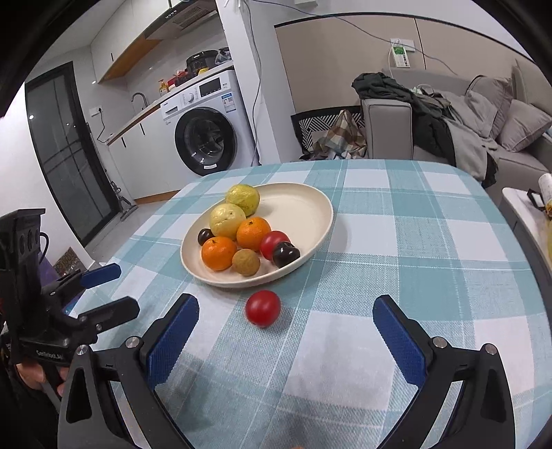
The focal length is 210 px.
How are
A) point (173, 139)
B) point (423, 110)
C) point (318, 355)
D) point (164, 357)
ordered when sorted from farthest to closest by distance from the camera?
point (173, 139) > point (423, 110) > point (318, 355) > point (164, 357)

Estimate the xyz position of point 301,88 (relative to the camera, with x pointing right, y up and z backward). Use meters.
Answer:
(0.113, 1.118, -1.286)

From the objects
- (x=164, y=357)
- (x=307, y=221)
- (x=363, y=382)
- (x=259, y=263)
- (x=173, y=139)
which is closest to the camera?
(x=164, y=357)

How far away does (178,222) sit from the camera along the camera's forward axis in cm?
36.9

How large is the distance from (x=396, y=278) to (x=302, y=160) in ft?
4.753

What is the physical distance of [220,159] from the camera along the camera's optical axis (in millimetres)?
1196

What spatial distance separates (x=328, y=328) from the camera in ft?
0.524

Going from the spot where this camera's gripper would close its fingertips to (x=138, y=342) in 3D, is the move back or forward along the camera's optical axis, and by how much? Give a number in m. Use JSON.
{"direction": "back", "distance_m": 0.067}

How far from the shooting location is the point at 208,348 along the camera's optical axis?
165 millimetres

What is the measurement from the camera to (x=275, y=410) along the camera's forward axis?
0.375ft

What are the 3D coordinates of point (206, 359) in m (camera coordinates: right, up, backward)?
(-0.071, -0.107, -0.156)

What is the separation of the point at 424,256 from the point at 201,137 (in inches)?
60.04

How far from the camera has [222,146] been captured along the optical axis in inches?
52.99

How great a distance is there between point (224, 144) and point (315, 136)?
2.343 ft

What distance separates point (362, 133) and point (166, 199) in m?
1.817

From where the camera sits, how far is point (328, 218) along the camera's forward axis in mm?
233

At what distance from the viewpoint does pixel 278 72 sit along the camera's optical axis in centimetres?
109.2

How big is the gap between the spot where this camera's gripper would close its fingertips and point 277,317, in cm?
4.7

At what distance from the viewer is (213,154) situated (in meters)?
1.283

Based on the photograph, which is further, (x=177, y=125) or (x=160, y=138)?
(x=160, y=138)

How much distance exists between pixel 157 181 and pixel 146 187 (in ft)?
0.830

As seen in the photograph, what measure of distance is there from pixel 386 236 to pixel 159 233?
383 mm

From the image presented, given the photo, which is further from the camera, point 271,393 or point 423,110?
point 423,110

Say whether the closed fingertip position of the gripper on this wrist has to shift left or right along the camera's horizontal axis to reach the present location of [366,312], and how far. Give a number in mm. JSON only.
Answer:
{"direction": "right", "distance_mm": 67}

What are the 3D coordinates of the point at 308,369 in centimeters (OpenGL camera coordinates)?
(1.7, -9.8, -13.6)

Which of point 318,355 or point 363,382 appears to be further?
point 318,355

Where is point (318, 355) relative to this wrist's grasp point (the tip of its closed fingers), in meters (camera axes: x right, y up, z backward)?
(0.024, -0.053, -0.014)
